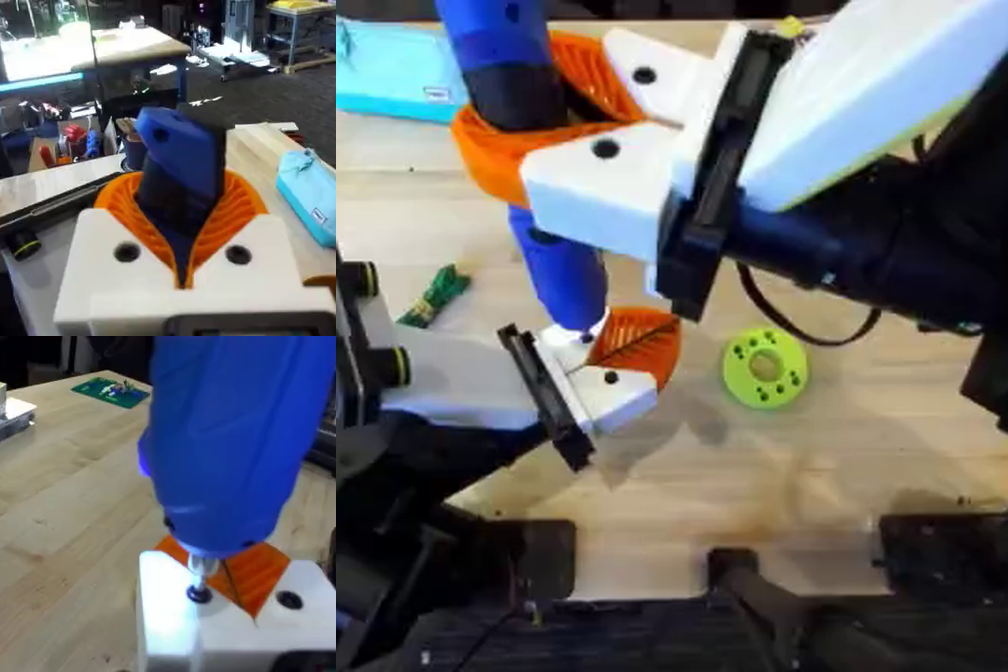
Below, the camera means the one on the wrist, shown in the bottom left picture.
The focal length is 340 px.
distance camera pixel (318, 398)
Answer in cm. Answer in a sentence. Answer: The depth is 9.5 cm.
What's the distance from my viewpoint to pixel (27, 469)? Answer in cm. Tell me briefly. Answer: About 48.6 cm.
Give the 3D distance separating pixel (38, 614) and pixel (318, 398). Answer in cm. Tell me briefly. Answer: About 28.8 cm, straight-line.
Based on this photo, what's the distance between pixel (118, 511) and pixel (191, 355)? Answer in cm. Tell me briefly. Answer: About 38.1 cm, straight-line.
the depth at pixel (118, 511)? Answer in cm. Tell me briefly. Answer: Looks like 46.0 cm.
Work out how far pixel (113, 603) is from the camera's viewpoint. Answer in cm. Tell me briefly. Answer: Close to 33.4 cm.
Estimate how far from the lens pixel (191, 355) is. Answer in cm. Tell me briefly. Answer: Maybe 9.0 cm.
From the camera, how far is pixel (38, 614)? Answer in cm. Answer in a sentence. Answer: Pixel (38, 614) sits about 29.9 cm away.
